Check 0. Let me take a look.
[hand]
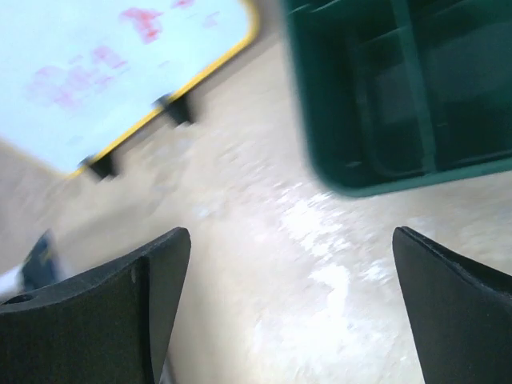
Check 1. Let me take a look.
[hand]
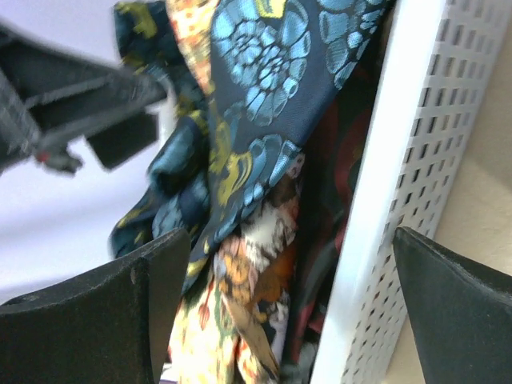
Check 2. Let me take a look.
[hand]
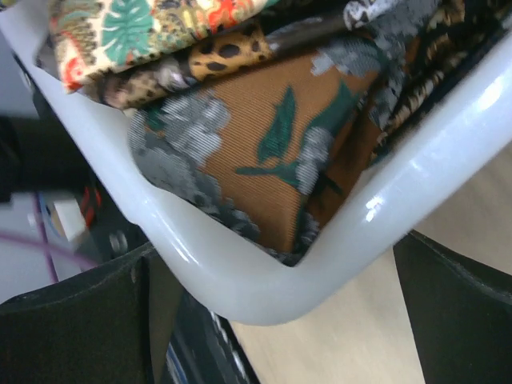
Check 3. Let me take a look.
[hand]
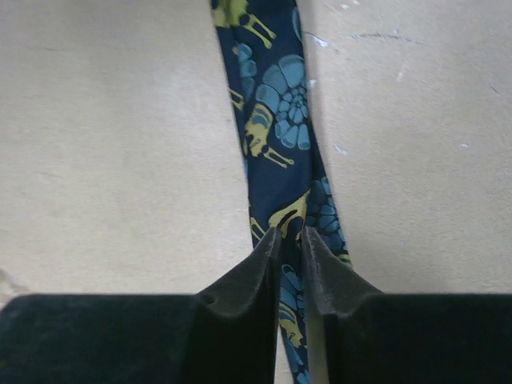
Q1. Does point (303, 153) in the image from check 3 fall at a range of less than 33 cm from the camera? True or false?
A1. True

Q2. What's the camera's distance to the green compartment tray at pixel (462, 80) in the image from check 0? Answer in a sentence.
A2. That's 21.7 cm.

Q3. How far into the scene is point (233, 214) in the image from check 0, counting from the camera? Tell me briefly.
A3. Estimated at 34.4 cm.

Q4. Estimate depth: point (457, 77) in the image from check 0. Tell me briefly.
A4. Looks like 21.9 cm.

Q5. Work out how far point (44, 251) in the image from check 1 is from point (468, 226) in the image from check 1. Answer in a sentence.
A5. That's roughly 70.1 cm.

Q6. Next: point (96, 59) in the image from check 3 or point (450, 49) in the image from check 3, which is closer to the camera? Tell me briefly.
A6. Point (450, 49) in the image from check 3, it seems.

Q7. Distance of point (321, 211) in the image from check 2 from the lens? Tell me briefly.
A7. Depth: 7.6 cm.

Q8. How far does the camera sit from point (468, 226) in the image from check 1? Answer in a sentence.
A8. It's about 17.7 cm away.

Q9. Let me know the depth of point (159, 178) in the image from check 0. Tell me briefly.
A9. Around 41.0 cm.

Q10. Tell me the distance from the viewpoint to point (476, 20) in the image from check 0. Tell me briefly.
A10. 21.0 cm from the camera.

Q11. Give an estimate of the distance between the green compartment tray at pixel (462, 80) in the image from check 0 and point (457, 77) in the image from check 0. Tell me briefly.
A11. Around 0.4 cm, point to point.

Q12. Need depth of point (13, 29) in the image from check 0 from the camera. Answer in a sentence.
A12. I'd say 32.7 cm.

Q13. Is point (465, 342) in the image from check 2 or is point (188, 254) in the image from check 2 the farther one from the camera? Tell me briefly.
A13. Looks like point (188, 254) in the image from check 2.

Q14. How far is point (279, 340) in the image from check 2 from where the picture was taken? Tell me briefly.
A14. About 22.5 cm from the camera.

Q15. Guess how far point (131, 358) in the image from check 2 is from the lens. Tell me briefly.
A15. Estimated at 10.1 cm.

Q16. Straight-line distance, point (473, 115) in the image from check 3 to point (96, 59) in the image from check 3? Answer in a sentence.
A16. My estimate is 20.2 cm.

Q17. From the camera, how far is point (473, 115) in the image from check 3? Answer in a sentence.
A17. It's about 15.5 cm away.

